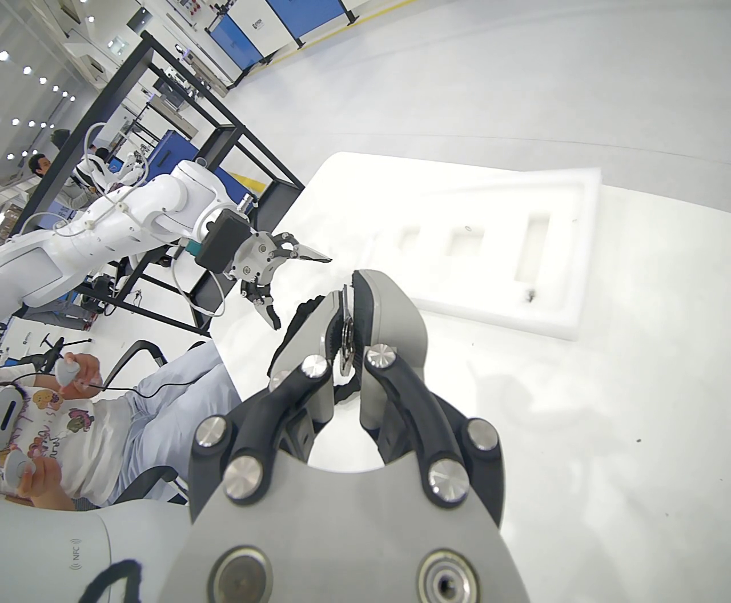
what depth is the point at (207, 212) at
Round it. Maybe 0.38 m.
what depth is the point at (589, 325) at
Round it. Maybe 0.28 m.
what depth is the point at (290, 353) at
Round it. Maybe 0.09 m.
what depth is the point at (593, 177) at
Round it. Maybe 0.31 m.
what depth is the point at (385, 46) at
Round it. Maybe 2.23 m.
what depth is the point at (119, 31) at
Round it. Maybe 4.09 m.
